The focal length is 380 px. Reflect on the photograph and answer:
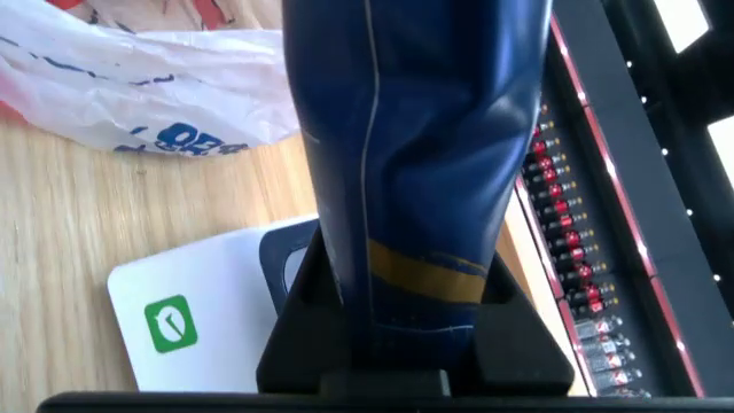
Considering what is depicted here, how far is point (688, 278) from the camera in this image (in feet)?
7.062

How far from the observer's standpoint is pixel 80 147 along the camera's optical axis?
6.13 inches

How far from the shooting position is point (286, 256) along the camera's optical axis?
0.501 ft

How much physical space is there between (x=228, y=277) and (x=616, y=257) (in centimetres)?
259.7

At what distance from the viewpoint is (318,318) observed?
0.246 ft

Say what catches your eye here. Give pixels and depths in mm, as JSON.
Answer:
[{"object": "scanner", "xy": [195, 327], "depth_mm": 131}, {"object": "blue packet", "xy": [413, 161], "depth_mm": 48}]

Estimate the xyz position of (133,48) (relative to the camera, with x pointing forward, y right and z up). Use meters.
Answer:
(0.120, -0.075, 0.052)

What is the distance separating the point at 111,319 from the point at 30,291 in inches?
1.13

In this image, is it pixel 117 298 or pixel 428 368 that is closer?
pixel 428 368

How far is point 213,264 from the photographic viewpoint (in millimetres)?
131

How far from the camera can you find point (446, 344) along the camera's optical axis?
0.066 metres

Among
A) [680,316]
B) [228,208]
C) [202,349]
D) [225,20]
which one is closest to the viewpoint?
[202,349]

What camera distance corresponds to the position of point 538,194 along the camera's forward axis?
2.289 meters

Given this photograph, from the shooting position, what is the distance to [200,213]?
0.681 ft

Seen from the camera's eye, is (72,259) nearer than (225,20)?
Yes

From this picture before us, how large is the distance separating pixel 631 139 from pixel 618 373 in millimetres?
1401

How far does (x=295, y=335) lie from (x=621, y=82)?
2.936 m

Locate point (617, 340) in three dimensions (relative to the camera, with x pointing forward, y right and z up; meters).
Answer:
(2.150, 1.485, -0.769)
